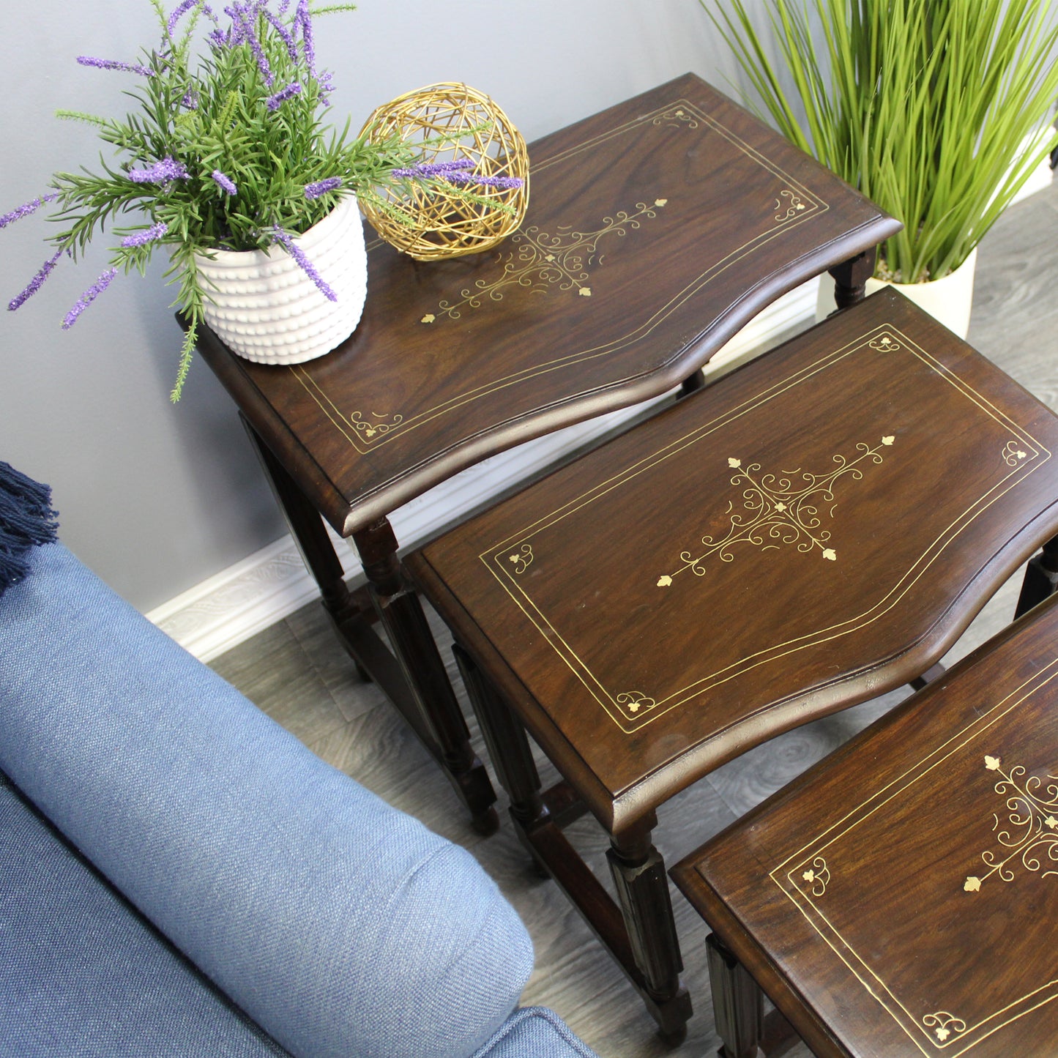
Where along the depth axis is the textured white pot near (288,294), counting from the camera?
4.0 ft

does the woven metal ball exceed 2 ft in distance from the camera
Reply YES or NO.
YES

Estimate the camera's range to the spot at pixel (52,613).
4.0 ft

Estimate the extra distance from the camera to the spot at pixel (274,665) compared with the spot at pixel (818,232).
1.2 ft

